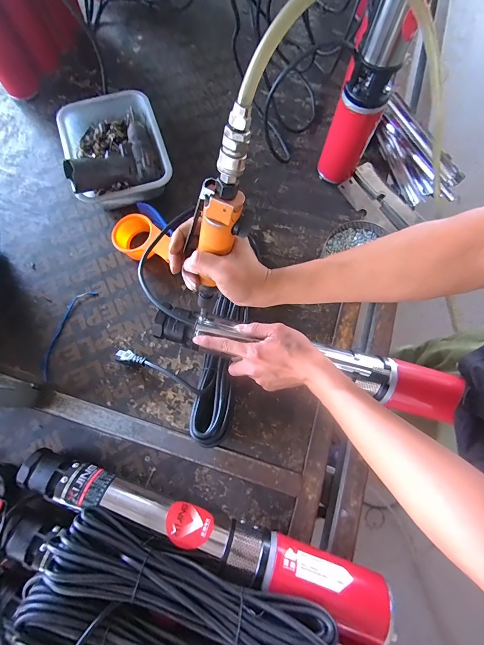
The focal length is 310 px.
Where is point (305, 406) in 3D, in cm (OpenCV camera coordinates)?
(10.9, 14.3, 52.1)

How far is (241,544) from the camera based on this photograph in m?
0.416

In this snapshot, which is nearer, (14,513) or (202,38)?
(14,513)

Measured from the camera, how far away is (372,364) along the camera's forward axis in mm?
476

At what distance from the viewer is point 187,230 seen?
1.096ft

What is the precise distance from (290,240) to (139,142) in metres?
0.354

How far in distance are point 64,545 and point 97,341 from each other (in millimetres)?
301

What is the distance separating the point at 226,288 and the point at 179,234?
7.9 cm

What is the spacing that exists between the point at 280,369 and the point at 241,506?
23.6 centimetres

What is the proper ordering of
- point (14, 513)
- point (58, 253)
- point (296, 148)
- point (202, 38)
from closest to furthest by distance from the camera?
1. point (14, 513)
2. point (58, 253)
3. point (296, 148)
4. point (202, 38)

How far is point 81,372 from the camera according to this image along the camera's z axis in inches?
20.99

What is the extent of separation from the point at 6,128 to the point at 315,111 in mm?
718

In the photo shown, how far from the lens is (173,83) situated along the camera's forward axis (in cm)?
75.3

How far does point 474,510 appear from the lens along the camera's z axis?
0.234 m

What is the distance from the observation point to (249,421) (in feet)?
1.681

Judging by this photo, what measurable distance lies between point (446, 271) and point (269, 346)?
218mm

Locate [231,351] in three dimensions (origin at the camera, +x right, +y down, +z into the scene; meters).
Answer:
(-0.014, 0.040, 0.427)

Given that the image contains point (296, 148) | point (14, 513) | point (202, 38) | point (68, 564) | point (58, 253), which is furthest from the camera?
point (202, 38)

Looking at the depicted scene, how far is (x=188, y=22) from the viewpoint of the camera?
2.694 feet

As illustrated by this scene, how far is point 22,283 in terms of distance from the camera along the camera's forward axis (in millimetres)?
581

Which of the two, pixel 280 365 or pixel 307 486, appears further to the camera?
pixel 307 486

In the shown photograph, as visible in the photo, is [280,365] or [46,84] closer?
[280,365]

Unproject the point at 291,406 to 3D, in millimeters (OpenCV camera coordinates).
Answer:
(84, 144, 523)
